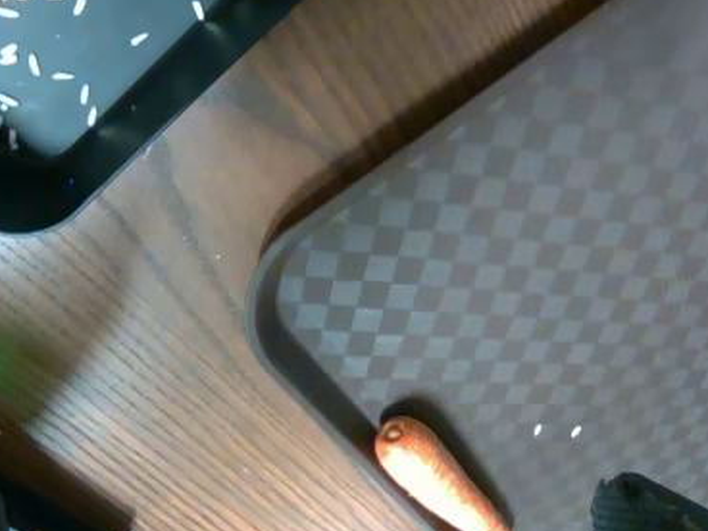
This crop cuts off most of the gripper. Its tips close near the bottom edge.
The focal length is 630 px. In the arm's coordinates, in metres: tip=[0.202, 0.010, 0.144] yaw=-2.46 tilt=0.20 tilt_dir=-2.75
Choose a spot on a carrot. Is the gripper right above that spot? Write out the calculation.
Carrot: pixel (420, 464)
Going straight down, the gripper lands at: (212, 176)
Error right in the image ≈ 0.086 m
Error up in the image ≈ -0.133 m
Image right, in the arm's axes = (cos(yaw), sin(yaw)) = (cos(-2.46), sin(-2.46)) = (-0.777, -0.630)
Image up, in the arm's axes = (-sin(yaw), cos(yaw)) = (0.630, -0.777)
Move = error right · image right + error up · image up = 0.086 · (-0.777, -0.630) + (-0.133) · (0.630, -0.777) = (-0.151, 0.049) m
Goal = tip + move = (0.202, 0.010) + (-0.151, 0.049) = (0.051, 0.059) m
Length of the move = √((-0.151)² + 0.049²) = 0.159 m
Lined up (within 0.02 m)? 0.159 ≥ 0.02, so no
